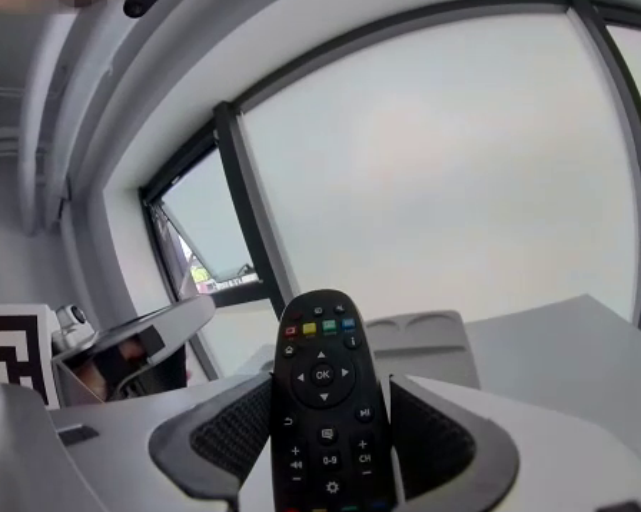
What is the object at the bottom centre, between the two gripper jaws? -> It is a black remote control with many buttons.
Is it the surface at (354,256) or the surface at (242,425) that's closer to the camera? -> the surface at (242,425)
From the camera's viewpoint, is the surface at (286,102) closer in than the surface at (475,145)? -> no
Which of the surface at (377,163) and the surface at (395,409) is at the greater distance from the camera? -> the surface at (377,163)
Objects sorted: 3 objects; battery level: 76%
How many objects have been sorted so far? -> 3 objects
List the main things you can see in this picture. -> Remote control, gripper jaws, windows, grey tray, black-and-white marker, pipes
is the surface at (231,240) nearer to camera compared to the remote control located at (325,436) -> no
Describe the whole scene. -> A gripper with dark, textured pads holds a black remote control upright over a pale surface. Behind it are large frosted windows with dark frames, one of them tilted open. On the left are a black-and-white patterned marker, a grey and black device, and pale pipes running up the wall.
